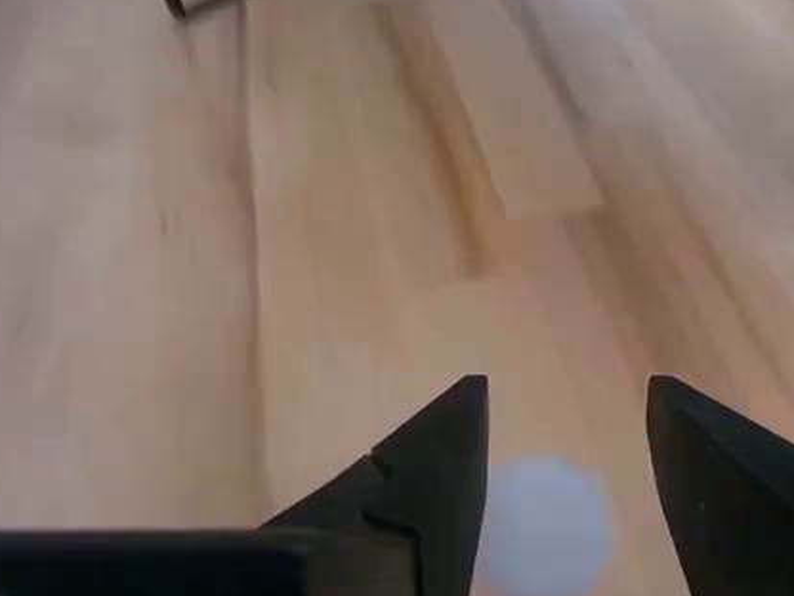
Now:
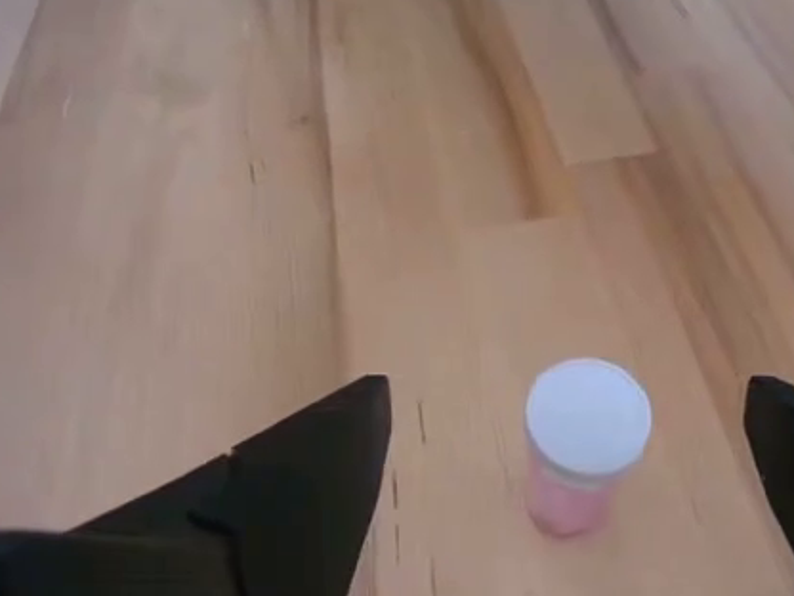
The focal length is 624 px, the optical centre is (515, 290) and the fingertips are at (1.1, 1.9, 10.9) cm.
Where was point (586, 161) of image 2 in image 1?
[531, 216]
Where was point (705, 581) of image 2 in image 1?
out of view
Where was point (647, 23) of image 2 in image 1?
[593, 76]
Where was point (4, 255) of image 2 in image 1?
out of view
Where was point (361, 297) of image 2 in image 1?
[283, 365]
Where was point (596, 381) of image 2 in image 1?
[550, 479]
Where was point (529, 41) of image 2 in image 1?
[473, 91]
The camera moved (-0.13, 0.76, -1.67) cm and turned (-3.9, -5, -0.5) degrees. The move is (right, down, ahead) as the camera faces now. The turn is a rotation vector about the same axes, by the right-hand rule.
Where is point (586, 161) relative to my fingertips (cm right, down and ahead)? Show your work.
Match in image 1: (531, 216)
Lens distortion: small
Corrected for the turn = (531, 216) rotated by (3.9, 5, 0.5) degrees = (587, 172)
Parallax in y = 172 - 161 = 11 px
Pixels from centre = 172 - 290 = -118 px
Depth = (focal length · move down - pixels from centre · move ahead) / parallax = (624 · 0.76 - (-118) · (-1.67)) / 11 = (474.24 - 197.06) / 11 = 277.18 / 11 = 25.2 cm
Right of the camera = (x - centre x) · depth / focal length = (586 - 515) · 25.2 / 624 = 2.9 cm
Down from the camera = (y - centre y) · depth / focal length = (161 - 290) · 25.2 / 624 = -5.2 cm
From the fingertips = (right, down, depth) - fingertips = (2.9, -5.2, 25.2) - (1.1, 1.9, 10.9) = (1.8, -7.1, 14.3) cm
Would closing now pinch that exact spot? no
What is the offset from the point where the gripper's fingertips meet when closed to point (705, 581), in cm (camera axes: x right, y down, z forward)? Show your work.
Match in image 1: out of view, so can't triangulate
Depth by eye ≈ 16.8 cm
Right of the camera = (x - centre x) · depth / focal length = (705 - 515) · 16.8 / 624 = 5.1 cm
Down from the camera = (y - centre y) · depth / focal length = (581 - 290) · 16.8 / 624 = 7.8 cm
From the fingertips = (right, down, depth) - fingertips = (5.1, 7.8, 16.8) - (1.1, 1.9, 10.9) = (4.0, 5.9, 5.9) cm
Would closing now pinch that exact spot? no
